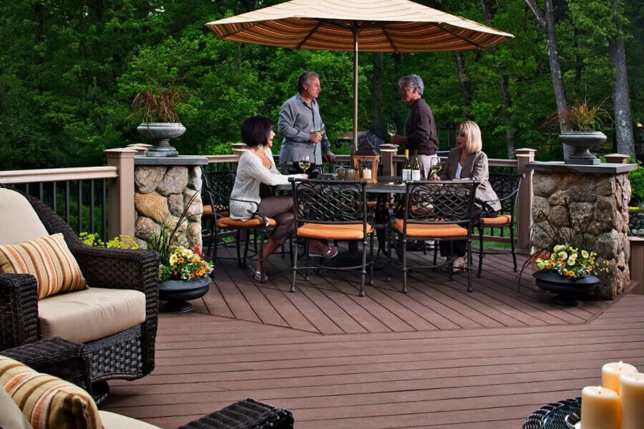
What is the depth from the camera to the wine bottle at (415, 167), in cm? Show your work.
Opposite edges: (414, 151), (415, 180)
Real size across the view ≈ 23.8 cm
Apparent size = sqrt((415 - 414)^2 + (180 - 151)^2) = 29 px
Focal length ≈ 790 px
Distance from the camera = focal length * real size / apparent size = 790 * 23.8 / 29 = 648.3 cm
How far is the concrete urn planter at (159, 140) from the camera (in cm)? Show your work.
Opposite edges: (136, 130), (186, 130)
Real size across the view ≈ 35.5 cm
Apparent size = 186 - 136 = 50 px
Distance from the camera = focal length * real size / apparent size = 790 * 35.5 / 50 = 560.9 cm
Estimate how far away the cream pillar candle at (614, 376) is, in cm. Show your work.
Opposite edges: (601, 371), (637, 371)
Real size across the view ≈ 9.3 cm
Apparent size = 637 - 601 = 36 px
Distance from the camera = focal length * real size / apparent size = 790 * 9.3 / 36 = 204.1 cm
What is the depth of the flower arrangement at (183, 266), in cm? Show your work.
Opposite edges: (159, 267), (213, 265)
Real size across the view ≈ 35.9 cm
Apparent size = sqrt((213 - 159)^2 + (267 - 265)^2) = 54 px
Distance from the camera = focal length * real size / apparent size = 790 * 35.9 / 54 = 525.2 cm
